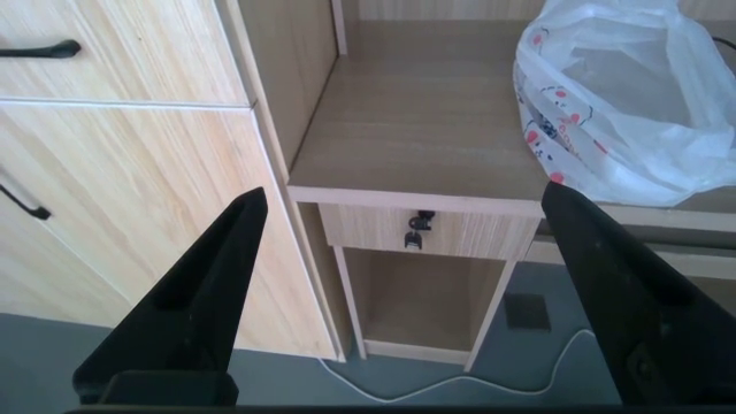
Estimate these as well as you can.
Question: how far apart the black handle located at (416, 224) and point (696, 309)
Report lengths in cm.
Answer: 39.7 centimetres

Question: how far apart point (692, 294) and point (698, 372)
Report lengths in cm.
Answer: 2.0 centimetres

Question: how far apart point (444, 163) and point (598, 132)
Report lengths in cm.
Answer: 16.5 centimetres

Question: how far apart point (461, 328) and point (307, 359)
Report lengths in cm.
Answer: 40.7 centimetres

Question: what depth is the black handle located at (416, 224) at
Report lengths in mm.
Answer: 476 millimetres

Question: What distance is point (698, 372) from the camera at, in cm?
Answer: 7.0 centimetres

